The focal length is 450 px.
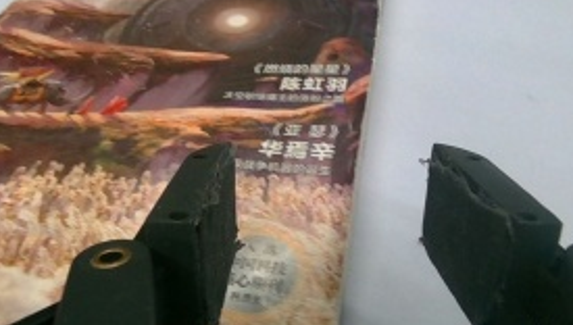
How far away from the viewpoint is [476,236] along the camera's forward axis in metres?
0.081

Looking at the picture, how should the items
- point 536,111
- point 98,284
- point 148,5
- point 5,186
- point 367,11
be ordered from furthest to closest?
point 148,5 > point 367,11 > point 536,111 > point 5,186 > point 98,284

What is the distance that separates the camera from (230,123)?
0.539 ft

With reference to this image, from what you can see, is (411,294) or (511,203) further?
(411,294)

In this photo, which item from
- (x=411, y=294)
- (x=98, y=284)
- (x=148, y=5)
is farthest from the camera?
(x=148, y=5)

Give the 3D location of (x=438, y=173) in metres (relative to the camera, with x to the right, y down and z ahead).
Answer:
(0.032, 0.002, 0.096)

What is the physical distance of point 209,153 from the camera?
10.0 centimetres

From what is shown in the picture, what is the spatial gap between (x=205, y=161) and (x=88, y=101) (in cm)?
10.6

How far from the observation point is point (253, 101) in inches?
6.73

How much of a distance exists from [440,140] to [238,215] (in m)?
0.082

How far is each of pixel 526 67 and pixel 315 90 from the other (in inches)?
3.80

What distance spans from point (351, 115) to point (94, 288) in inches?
4.57

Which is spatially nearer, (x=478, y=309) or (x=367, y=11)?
(x=478, y=309)

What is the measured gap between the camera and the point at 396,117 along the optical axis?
0.579 ft

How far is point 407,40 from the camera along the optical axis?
0.209 metres

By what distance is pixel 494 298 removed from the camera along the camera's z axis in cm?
7.5

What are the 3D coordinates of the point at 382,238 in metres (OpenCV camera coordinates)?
(0.030, 0.024, 0.142)

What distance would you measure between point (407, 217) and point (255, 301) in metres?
0.059

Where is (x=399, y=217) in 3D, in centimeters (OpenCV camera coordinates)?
(3.7, 1.8, 14.7)

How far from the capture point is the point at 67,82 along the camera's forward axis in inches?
7.35

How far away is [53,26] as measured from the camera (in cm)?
21.4

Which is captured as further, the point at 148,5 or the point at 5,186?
the point at 148,5

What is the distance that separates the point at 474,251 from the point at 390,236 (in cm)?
6.2
